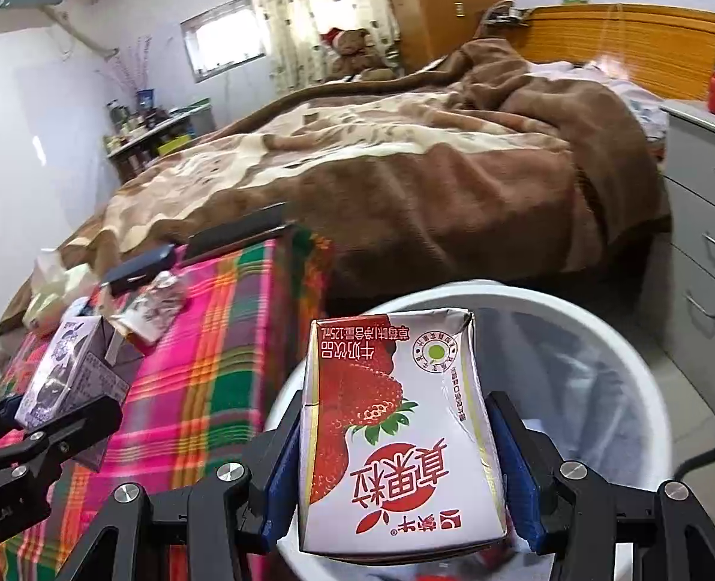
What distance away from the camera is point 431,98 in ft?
3.735

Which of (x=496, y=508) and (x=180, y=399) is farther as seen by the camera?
(x=180, y=399)

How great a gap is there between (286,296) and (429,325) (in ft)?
0.971

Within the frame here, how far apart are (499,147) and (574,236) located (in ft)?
0.752

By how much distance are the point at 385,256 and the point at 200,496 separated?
576 millimetres

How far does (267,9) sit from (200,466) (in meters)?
2.730

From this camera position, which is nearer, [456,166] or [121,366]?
[121,366]

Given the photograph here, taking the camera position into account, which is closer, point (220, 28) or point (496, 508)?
point (496, 508)

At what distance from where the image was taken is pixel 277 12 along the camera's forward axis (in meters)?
1.976

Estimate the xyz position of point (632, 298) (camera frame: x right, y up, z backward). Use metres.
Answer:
(0.759, -0.014, -0.823)

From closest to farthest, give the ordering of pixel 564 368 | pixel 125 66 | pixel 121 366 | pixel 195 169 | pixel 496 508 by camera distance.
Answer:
pixel 496 508, pixel 121 366, pixel 564 368, pixel 195 169, pixel 125 66

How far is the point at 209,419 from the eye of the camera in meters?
0.246

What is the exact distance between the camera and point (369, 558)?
0.069 metres

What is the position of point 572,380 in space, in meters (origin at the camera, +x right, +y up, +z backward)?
(0.158, -0.066, -0.235)

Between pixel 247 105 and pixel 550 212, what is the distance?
2.472m

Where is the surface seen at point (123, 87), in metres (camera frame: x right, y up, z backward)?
(-1.813, 1.540, -2.077)

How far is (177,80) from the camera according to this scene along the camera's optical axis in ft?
7.257

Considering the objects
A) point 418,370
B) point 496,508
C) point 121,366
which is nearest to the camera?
point 496,508

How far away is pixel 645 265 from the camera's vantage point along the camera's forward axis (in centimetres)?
67.9

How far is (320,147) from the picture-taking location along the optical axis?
3.142 ft

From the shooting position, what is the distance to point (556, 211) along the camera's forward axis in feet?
1.960

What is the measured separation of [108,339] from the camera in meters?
0.152

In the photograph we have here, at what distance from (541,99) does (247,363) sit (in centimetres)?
78.1
